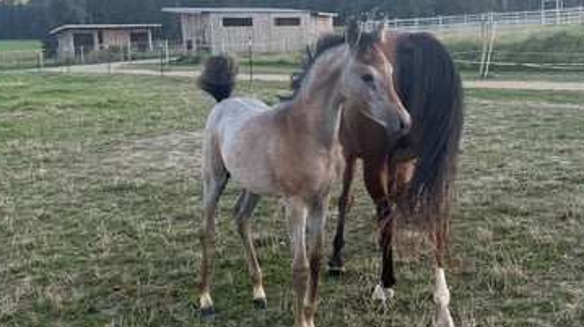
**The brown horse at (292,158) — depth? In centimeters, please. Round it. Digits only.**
317

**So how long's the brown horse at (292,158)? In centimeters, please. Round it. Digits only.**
134

